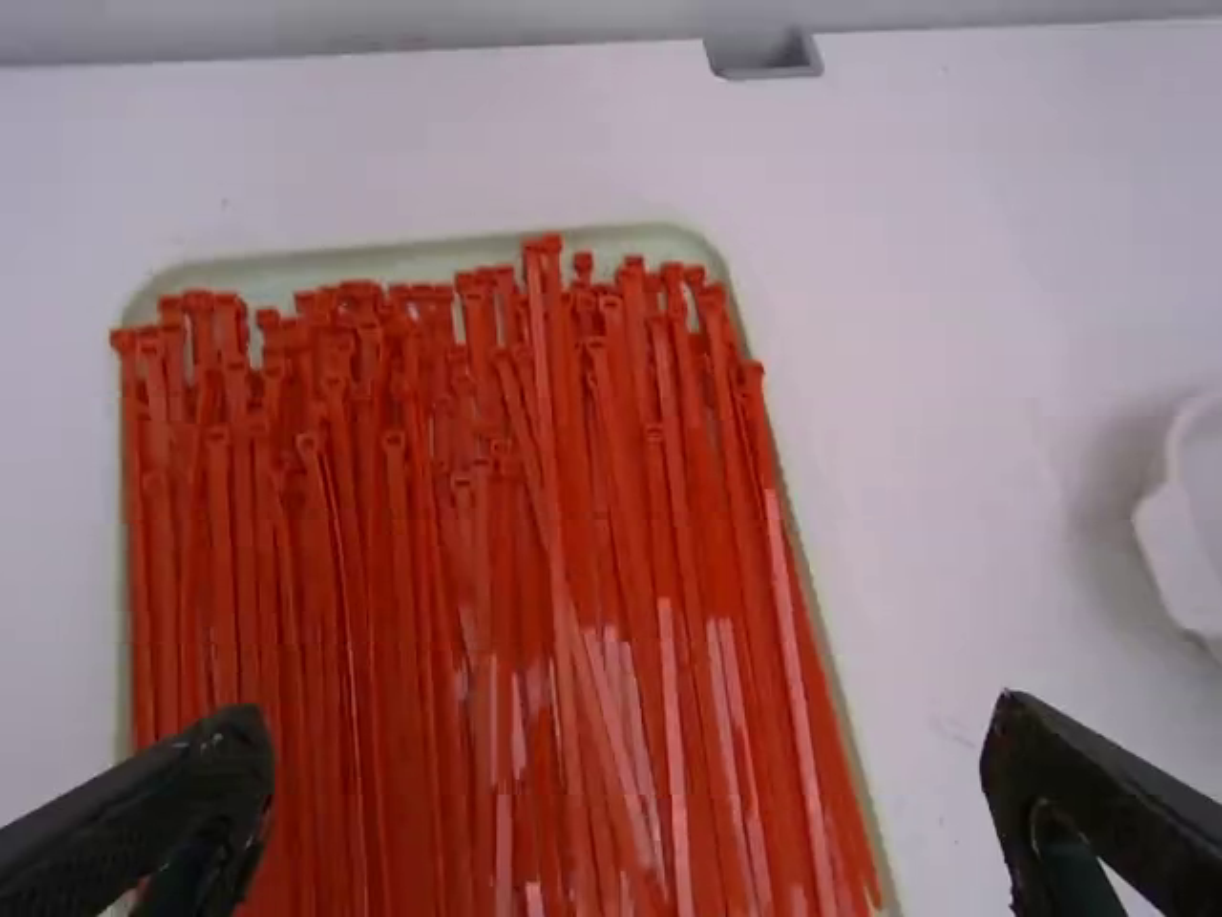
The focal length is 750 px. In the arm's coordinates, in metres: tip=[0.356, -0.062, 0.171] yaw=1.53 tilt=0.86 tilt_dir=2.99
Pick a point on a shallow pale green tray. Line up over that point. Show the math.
Shallow pale green tray: pixel (419, 249)
Spot straight below the gripper: (564, 761)
Offset right in the picture ≈ -0.073 m
Offset up in the picture ≈ 0.215 m
Picture right, in the arm's axes = (cos(yaw), sin(yaw)) = (cos(1.53), sin(1.53)) = (0.041, 0.999)
Picture up, in the arm's axes = (-sin(yaw), cos(yaw)) = (-0.999, 0.041)
Move = offset right × picture right + offset up × picture up = -0.073 × (0.041, 0.999) + 0.215 × (-0.999, 0.041) = (-0.218, -0.064) m
Target = tip + move = (0.356, -0.062) + (-0.218, -0.064) = (0.138, -0.126) m
Distance to move = √((-0.218)² + (-0.064)²) = 0.227 m
Lined up already (within 0.02 m)? 0.227 ≥ 0.02, so no
